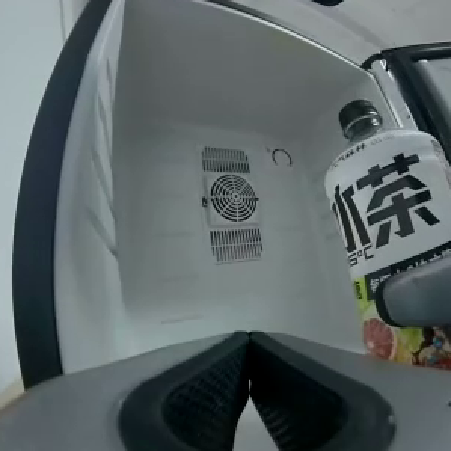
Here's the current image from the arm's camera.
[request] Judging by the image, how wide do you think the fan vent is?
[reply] About 0.081 m
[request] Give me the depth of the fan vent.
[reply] About 0.363 m
